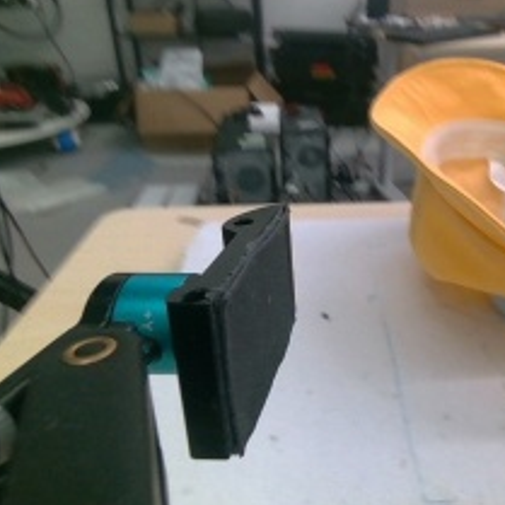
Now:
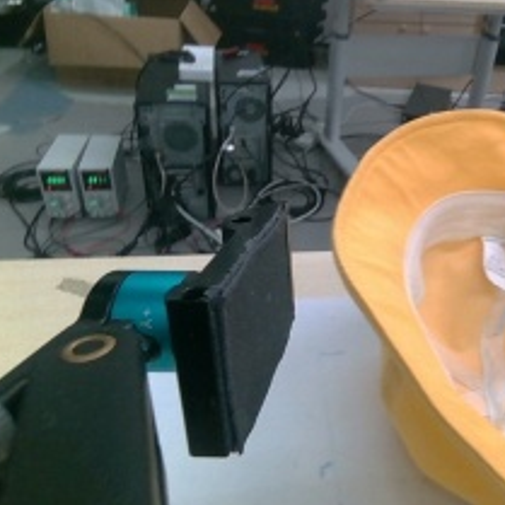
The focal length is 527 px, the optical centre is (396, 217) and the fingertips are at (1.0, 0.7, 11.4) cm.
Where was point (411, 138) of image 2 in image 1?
[426, 74]
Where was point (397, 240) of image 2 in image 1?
[418, 140]
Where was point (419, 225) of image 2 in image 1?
[434, 134]
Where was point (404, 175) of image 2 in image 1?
[422, 97]
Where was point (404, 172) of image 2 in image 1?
[422, 96]
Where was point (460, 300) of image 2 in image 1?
[473, 205]
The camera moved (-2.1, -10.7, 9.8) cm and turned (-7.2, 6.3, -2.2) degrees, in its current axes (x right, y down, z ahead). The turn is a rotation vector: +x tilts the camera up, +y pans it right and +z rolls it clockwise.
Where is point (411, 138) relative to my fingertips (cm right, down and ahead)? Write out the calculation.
Match in image 1: (426, 74)
Lens distortion: small
Without the rotation = (426, 74) rotated by (7.2, -6.3, 2.2) degrees = (375, 0)
Parallax in y = 0 - 138 = -138 px
Pixels from centre = 0 - 217 = -217 px
Depth = (focal length * move down - pixels from centre * move ahead) / parallax = (527 * (-10.7) - (-217) * 9.8) / (-138) = (-5638.9 - (-2126.6)) / (-138) = -3512.3 / (-138) = 25.5 cm
Right of the camera = (x - centre x) * depth / focal length = (411 - 396) * 25.5 / 527 = 0.7 cm
Down from the camera = (y - centre y) * depth / focal length = (138 - 217) * 25.5 / 527 = -3.8 cm
Offset = (right, down, depth) - fingertips = (0.7, -3.8, 25.5) - (1.0, 0.7, 11.4) = (-0.3, -4.5, 14.1) cm
Between the fingers? no
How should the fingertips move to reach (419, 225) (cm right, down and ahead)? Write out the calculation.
Match in image 1: (434, 134)
Lens distortion: small
Without the rotation = (434, 134) rotated by (7.2, -6.3, 2.2) degrees = (381, 65)
Parallax in y = 65 - 225 = -160 px
Pixels from centre = 65 - 217 = -152 px
Depth = (focal length * move down - pixels from centre * move ahead) / parallax = (527 * (-10.7) - (-152) * 9.8) / (-160) = (-5638.9 - (-1489.6)) / (-160) = -4149.3 / (-160) = 25.9 cm
Right of the camera = (x - centre x) * depth / focal length = (419 - 396) * 25.9 / 527 = 1.1 cm
Down from the camera = (y - centre y) * depth / focal length = (225 - 217) * 25.9 / 527 = 0.4 cm
Offset = (right, down, depth) - fingertips = (1.1, 0.4, 25.9) - (1.0, 0.7, 11.4) = (0.1, -0.3, 14.5) cm
Between the fingers? no
